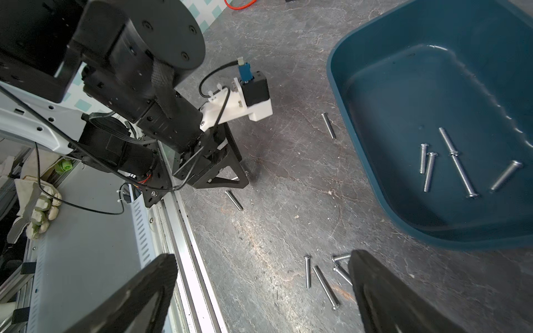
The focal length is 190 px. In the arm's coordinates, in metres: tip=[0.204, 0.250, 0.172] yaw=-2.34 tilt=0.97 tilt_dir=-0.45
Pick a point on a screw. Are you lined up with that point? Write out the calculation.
Screw: at (432, 154)
Where the gripper would land if it went straight down: (319, 260)
Offset right in the picture ≈ 0.139 m
Offset up in the picture ≈ 0.104 m
Picture right, in the arm's axes = (cos(yaw), sin(yaw)) = (cos(-2.34), sin(-2.34)) = (-0.696, -0.718)
Picture up, in the arm's axes = (-sin(yaw), cos(yaw)) = (0.718, -0.696)
Move = offset right × picture right + offset up × picture up = 0.139 × (-0.696, -0.718) + 0.104 × (0.718, -0.696) = (-0.022, -0.172) m
New position = tip + move = (0.204, 0.250) + (-0.022, -0.172) = (0.182, 0.078) m
Distance to move = √((-0.022)² + (-0.172)²) = 0.173 m
Lined up (within 0.02 m)? 0.173 ≥ 0.02, so no
